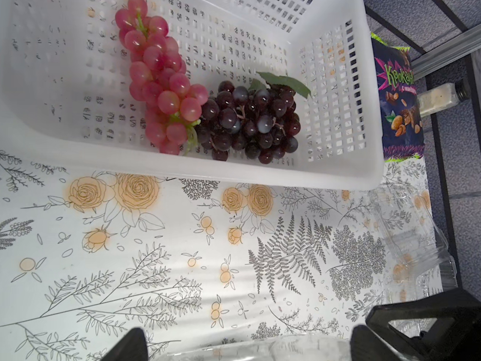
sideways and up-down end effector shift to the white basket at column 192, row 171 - 35 millimeters to the left, 24 millimeters up
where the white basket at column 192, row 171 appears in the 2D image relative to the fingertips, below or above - above
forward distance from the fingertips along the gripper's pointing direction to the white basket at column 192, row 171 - 94 millimeters
